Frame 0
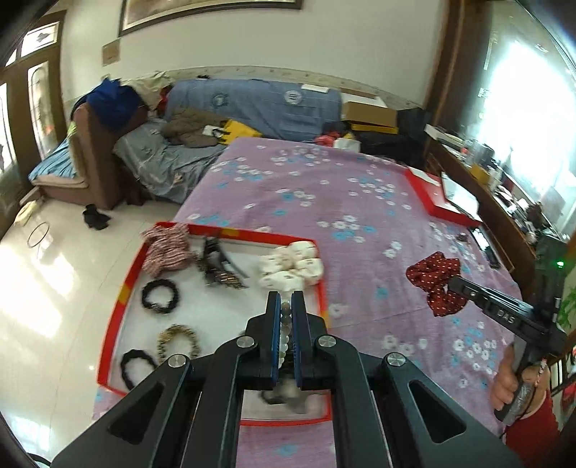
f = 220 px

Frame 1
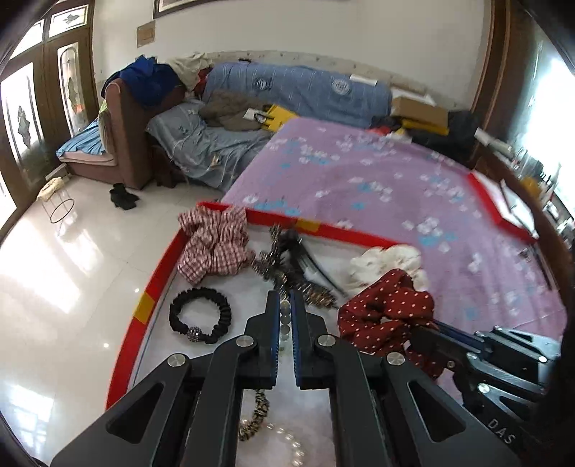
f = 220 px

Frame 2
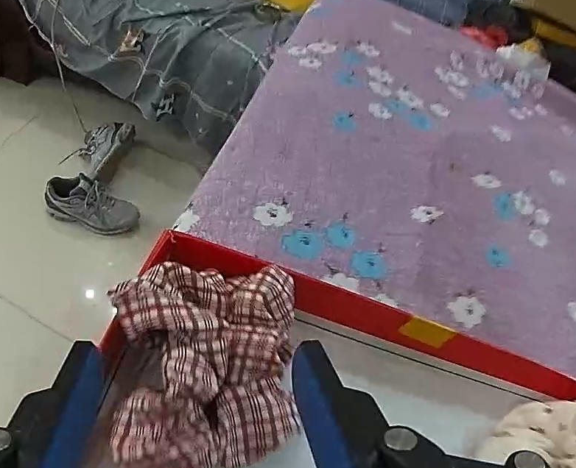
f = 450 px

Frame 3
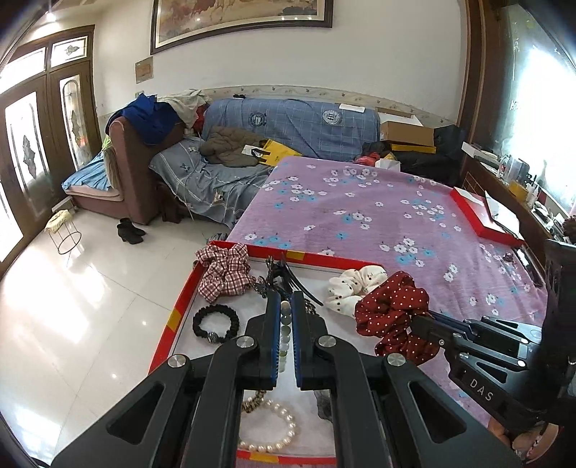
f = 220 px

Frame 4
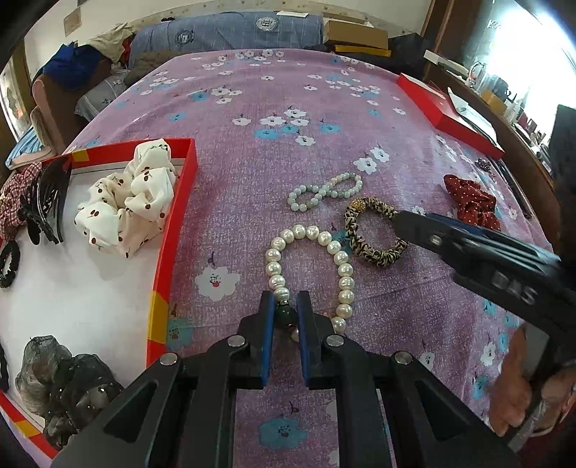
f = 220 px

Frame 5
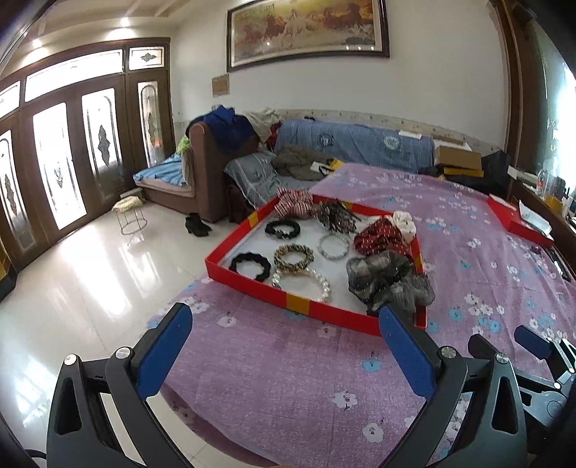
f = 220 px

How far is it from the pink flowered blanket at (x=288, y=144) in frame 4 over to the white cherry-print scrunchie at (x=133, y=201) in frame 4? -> About 15.1 cm.
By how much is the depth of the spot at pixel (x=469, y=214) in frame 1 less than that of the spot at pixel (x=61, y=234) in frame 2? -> 68.5 cm.
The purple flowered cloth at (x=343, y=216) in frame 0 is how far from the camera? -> About 45.5 cm.
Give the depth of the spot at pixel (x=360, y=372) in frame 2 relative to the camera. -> About 19.7 cm.
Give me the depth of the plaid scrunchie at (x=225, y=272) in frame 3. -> About 27.4 cm.
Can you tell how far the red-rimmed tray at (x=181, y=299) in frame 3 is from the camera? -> About 24.1 cm.
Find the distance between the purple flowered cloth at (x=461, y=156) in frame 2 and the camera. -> About 35.6 cm.
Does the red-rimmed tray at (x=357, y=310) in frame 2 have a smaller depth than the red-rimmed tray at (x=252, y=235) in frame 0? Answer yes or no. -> Yes.
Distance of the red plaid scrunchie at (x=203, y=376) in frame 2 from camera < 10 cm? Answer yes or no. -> No.
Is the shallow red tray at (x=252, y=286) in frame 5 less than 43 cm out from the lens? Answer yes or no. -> Yes.
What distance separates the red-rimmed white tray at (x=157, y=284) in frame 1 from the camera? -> About 17.3 cm.
